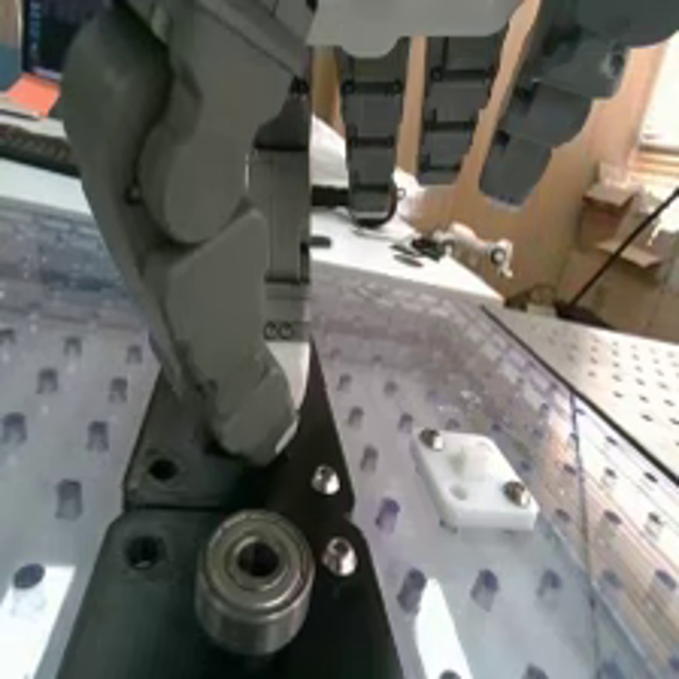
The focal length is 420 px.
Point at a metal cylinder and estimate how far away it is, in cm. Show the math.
Location: (256, 583)
Endpoints: (199, 573), (309, 592)
Size in pixels = sqrt((309 - 199)^2 + (592 - 573)^2) = 112 px
Physical size ≈ 2.2 cm
Depth = focal length * physical size / size in pixels = 420 * 2.2 / 112 = 8.3 cm
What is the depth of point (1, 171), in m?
0.619
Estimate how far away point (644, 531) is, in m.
0.172
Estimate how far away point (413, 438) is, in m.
0.175
